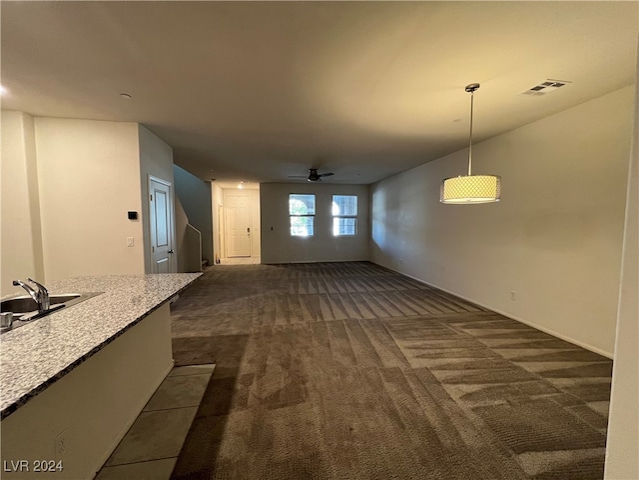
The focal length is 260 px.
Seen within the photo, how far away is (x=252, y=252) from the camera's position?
10109 mm

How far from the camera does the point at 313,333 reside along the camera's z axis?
319cm

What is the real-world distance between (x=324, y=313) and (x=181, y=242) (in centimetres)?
450

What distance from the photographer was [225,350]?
2816 millimetres

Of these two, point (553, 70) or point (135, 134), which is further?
point (135, 134)

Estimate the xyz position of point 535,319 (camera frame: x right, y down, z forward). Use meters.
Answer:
(2.74, 1.01, 3.33)

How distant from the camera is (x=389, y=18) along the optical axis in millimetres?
1613

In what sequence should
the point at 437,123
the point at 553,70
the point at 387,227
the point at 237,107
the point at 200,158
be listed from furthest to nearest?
the point at 387,227
the point at 200,158
the point at 437,123
the point at 237,107
the point at 553,70

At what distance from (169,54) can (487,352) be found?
3914mm

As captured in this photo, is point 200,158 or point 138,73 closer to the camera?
point 138,73

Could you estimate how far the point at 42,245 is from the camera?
11.0 feet

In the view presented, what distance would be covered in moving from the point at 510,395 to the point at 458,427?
658mm

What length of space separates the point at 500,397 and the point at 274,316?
2705 mm

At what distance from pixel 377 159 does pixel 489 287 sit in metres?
3.05

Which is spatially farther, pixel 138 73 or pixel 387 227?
pixel 387 227

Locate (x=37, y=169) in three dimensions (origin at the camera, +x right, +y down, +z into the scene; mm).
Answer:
(-3497, -873, 3262)

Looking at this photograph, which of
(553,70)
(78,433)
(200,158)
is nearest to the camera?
(78,433)

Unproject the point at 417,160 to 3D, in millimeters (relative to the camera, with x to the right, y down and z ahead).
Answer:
(2024, -1634, 5414)

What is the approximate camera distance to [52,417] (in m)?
1.19

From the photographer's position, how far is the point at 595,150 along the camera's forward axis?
2.68 m

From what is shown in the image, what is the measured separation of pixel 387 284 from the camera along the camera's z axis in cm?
570

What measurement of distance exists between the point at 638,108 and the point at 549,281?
3.16 meters

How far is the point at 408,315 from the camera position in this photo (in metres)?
3.79
